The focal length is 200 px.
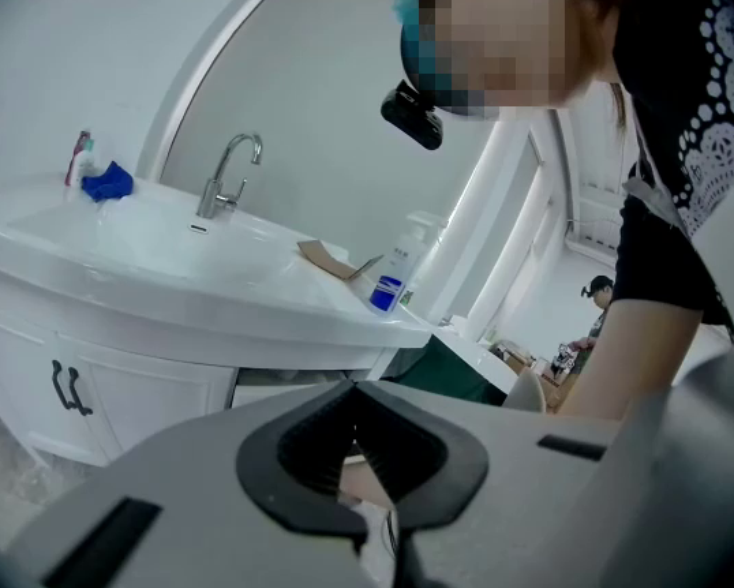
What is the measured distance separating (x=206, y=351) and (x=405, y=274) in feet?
1.270

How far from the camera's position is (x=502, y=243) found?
1.926 metres

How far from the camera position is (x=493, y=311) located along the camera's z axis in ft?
7.075

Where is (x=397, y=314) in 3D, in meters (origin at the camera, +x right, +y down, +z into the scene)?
(0.072, 0.048, 0.483)

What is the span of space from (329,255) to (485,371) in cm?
79.3

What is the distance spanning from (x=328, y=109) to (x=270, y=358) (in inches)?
36.16

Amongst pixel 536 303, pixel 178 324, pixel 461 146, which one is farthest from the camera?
pixel 536 303

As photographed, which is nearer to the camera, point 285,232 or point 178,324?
point 178,324

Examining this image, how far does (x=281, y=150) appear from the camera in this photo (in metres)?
0.651

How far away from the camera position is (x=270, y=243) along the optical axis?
57.4cm

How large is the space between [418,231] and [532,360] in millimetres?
2898

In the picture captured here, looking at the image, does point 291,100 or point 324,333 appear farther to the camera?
point 291,100

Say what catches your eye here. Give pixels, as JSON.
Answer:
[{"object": "plain white wall", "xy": [14, 45]}, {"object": "tall white arch", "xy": [213, 53]}]

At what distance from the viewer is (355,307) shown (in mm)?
442

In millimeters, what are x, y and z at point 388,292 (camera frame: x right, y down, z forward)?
(46, -3, 443)

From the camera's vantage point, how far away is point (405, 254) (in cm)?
41.8

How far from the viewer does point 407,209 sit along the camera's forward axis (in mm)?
1113

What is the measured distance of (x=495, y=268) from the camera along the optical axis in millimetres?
2075
